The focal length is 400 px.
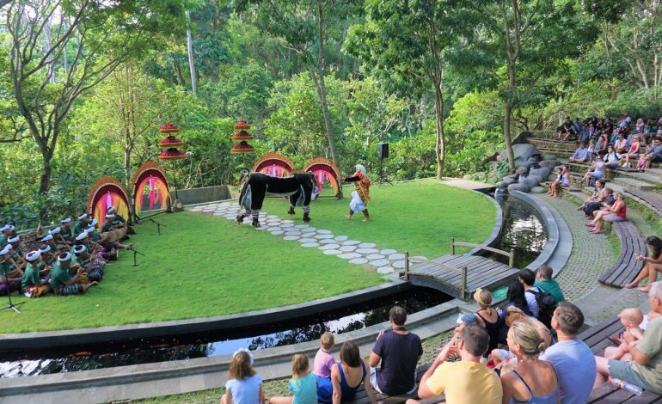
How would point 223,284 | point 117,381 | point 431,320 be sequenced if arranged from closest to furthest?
point 117,381
point 431,320
point 223,284

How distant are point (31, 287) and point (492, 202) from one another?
12245 mm

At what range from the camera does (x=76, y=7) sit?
34.1 ft

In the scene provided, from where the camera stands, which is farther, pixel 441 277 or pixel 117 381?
pixel 441 277

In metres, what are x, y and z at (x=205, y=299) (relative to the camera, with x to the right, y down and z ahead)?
(-1.99, 1.54, 6.40)

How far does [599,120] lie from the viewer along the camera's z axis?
677 inches

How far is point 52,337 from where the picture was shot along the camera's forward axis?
539 cm

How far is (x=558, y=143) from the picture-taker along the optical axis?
61.1 ft

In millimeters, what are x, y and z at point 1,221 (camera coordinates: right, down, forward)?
(-7868, 462, 9656)

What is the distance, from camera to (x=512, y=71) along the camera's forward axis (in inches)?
641

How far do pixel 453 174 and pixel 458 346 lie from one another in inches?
699

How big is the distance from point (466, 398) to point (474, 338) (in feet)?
1.23

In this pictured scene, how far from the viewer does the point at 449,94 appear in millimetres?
27000

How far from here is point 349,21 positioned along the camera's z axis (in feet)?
94.2

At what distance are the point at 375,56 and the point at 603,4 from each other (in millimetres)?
8110

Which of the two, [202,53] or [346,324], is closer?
[346,324]

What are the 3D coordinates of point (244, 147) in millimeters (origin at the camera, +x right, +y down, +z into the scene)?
(-3016, -1906, 14125)

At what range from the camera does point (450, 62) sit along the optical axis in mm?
16375

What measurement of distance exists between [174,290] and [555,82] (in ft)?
64.1

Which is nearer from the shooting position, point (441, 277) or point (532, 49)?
point (441, 277)

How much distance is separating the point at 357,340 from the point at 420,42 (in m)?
13.2

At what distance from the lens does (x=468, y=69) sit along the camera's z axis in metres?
16.4

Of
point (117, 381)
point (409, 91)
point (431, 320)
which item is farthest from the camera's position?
point (409, 91)
